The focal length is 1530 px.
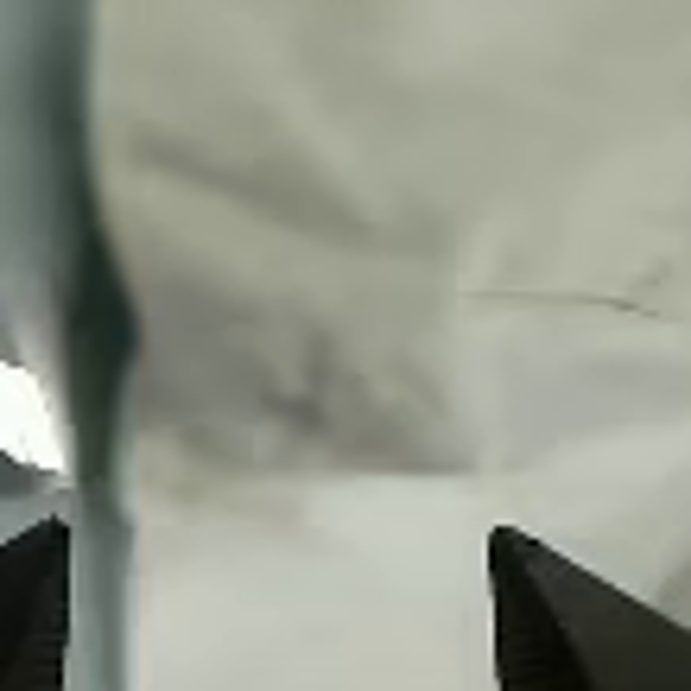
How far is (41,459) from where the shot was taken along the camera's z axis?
170mm

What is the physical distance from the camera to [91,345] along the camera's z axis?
0.164 metres

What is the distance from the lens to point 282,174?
0.164 metres

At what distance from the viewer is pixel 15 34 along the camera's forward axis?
0.134 metres

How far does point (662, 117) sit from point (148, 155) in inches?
2.93

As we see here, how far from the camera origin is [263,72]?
6.03 inches

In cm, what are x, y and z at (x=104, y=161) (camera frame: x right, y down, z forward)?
(-2.4, -1.8, 14.9)

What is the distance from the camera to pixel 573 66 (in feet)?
0.589

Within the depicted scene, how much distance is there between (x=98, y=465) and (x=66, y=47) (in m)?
0.056

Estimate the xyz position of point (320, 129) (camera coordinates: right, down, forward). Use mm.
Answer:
(-3, -23, 163)

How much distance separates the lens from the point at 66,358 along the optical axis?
16.3 centimetres

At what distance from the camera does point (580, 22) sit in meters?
0.176

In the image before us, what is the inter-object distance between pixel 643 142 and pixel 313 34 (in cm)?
5.9

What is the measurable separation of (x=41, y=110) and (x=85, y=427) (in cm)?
4.3

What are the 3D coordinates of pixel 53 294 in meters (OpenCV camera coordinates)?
(-0.030, -0.005, 0.156)

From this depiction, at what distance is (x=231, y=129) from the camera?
0.512 feet
